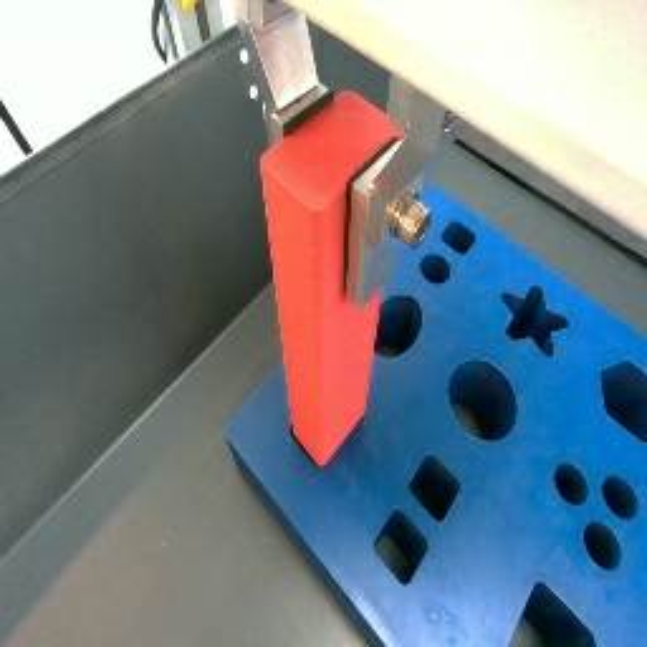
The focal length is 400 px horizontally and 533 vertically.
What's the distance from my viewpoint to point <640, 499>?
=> It's roughly 0.223 meters from the lens.
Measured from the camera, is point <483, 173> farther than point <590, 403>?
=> yes
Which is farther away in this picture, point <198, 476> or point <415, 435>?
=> point <198, 476>
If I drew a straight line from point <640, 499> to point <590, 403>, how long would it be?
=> roughly 0.046 meters
